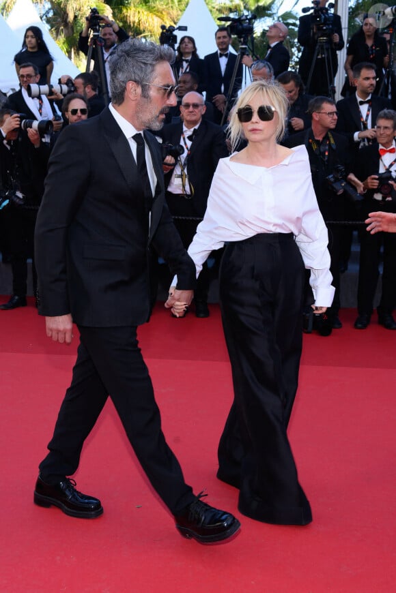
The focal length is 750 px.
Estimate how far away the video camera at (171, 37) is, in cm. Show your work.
Endpoints: (160, 29), (187, 29)
Actual size ~ 31.4 cm
Size in pixels = 187 - 160 = 27 px
Depth = focal length * actual size / size in pixels = 750 * 31.4 / 27 = 872.2 cm
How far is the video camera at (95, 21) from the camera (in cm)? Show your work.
Endpoints: (96, 8), (92, 31)
Actual size ~ 26.6 cm
Size in pixels = sqrt((96 - 92)**2 + (31 - 8)**2) = 23 px
Depth = focal length * actual size / size in pixels = 750 * 26.6 / 23 = 867.4 cm
